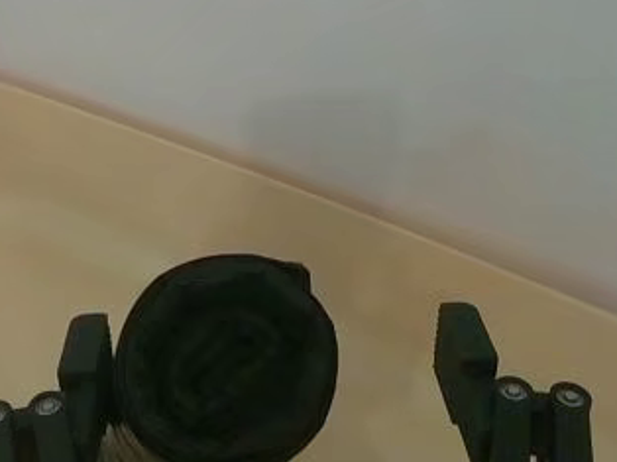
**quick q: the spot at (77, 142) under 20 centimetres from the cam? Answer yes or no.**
no

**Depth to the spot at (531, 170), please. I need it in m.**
0.239 metres

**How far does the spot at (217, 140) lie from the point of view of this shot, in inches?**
11.4 inches

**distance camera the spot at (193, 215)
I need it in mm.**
296 millimetres

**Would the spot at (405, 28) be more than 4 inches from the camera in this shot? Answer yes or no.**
yes

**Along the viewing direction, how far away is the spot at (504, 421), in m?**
0.151 metres

